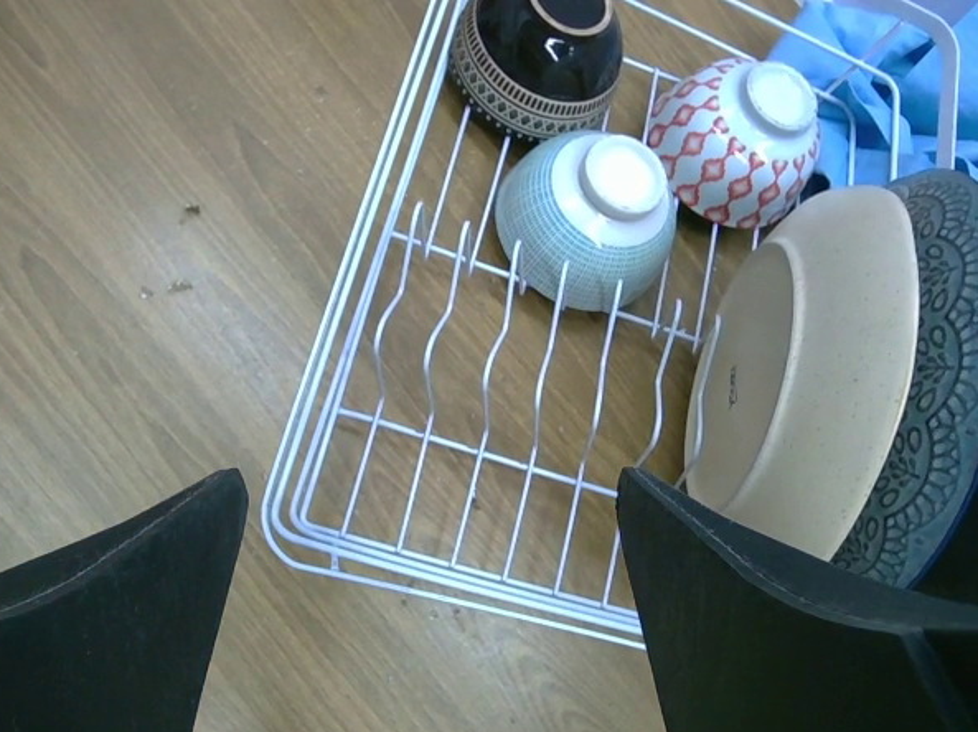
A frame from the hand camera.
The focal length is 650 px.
Q1. Taking min over x of the image's centre point and the cream plate @ column 810, row 358, which would be picked, the object or the centre?
[A] the object
[B] the centre
A1. B

Q2. Which way, left or right, should you tell someone standing behind the camera and facing the same way to turn so the cream plate @ column 810, row 358 is straight ahead?
[A] right
[B] left
A2. A

